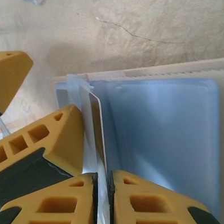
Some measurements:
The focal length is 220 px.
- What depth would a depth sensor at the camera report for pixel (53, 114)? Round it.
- 5 inches
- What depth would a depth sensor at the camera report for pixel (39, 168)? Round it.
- 4 inches
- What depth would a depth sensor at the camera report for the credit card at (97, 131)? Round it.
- 5 inches
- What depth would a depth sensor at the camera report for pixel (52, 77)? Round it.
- 8 inches
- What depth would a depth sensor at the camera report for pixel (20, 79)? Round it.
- 8 inches
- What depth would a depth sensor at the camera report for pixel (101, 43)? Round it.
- 5 inches
